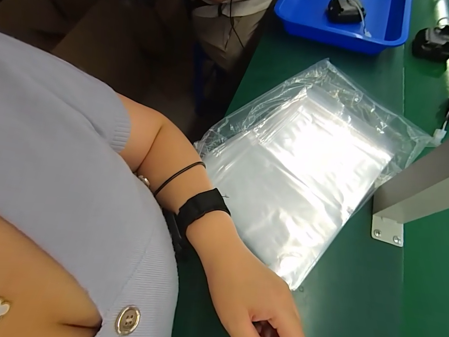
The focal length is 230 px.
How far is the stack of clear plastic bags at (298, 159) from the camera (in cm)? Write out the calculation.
Opposite edges: (375, 100), (245, 245)
Real span ≈ 30.7 cm
Apparent span = √((375 − 245)² + (245 − 100)²) = 195 px
Distance from the camera = focal length × real span / apparent span = 230 × 30.7 / 195 = 36.2 cm
